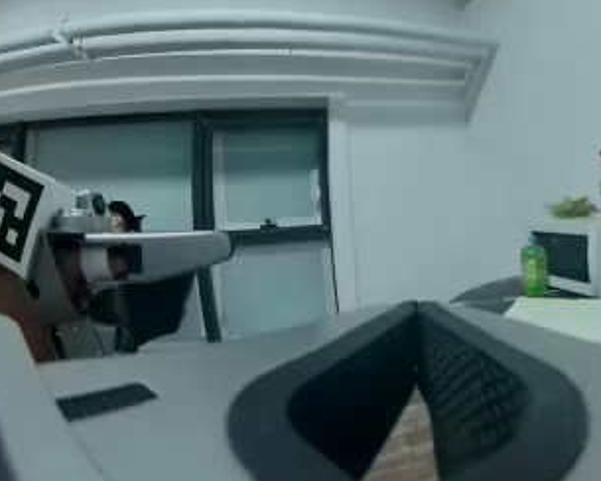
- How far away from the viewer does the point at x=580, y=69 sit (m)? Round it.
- Roughly 0.76 metres.
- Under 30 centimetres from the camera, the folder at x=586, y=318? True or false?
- False.
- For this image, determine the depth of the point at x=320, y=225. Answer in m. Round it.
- Roughly 2.22 metres.
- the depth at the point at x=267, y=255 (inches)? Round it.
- Roughly 90 inches.
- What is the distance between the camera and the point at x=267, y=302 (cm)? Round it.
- Roughly 234 centimetres.
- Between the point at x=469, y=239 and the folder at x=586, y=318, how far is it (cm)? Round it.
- Roughly 157 centimetres.
